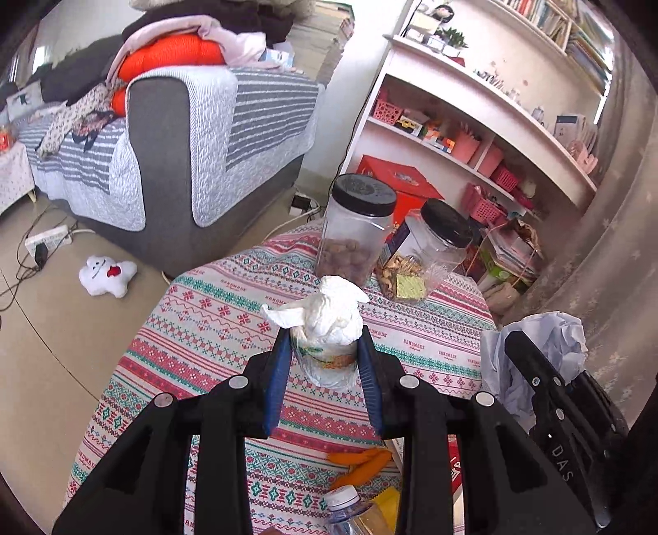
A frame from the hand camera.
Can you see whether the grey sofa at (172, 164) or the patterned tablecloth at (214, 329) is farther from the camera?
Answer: grey sofa
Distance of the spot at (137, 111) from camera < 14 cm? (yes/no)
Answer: No
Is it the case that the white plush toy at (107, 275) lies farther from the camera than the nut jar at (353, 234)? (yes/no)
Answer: Yes
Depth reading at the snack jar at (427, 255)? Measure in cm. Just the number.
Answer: 34.4
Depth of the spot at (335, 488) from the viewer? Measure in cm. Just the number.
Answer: 18.9
